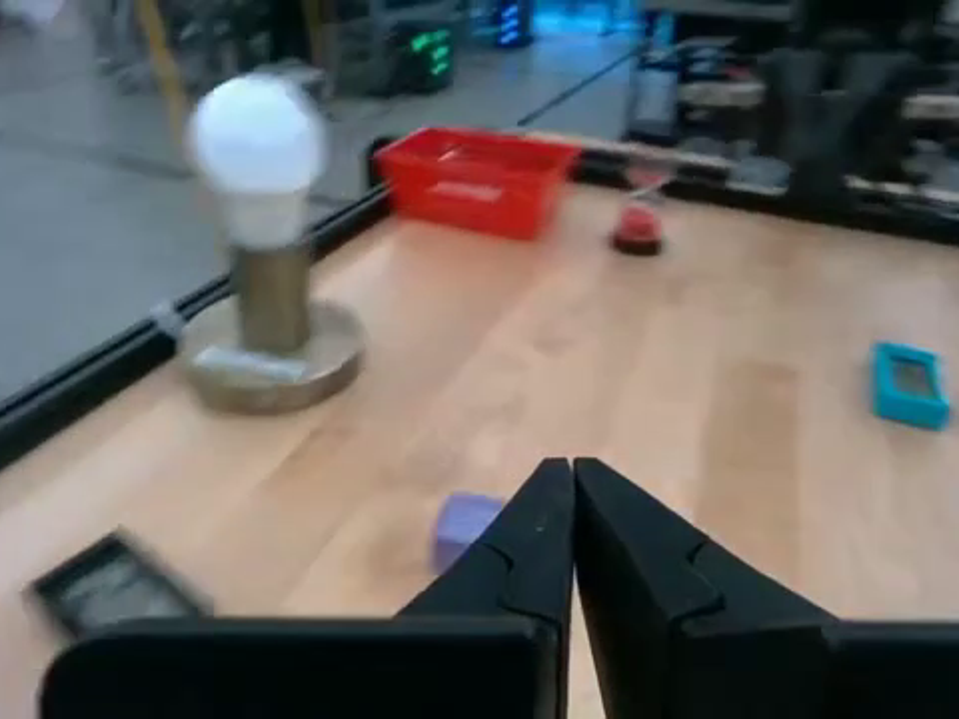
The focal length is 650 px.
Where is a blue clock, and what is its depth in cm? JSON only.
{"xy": [912, 402], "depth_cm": 35.6}
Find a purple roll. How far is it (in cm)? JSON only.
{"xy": [468, 512], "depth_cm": 25.1}
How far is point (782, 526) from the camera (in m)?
0.29
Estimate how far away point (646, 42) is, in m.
1.08
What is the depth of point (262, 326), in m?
0.34
